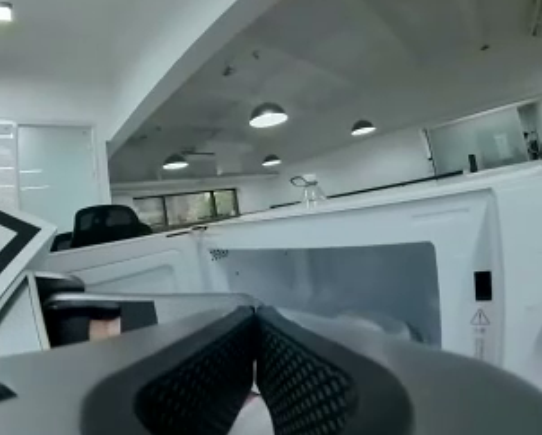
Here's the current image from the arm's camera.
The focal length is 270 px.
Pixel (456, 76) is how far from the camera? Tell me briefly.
411.6cm.
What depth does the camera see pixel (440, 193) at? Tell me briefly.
Estimated at 17.8cm.
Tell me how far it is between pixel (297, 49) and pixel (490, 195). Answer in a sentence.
The distance is about 427.4cm.
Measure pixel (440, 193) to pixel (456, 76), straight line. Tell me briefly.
Roughly 578.7cm in a straight line.
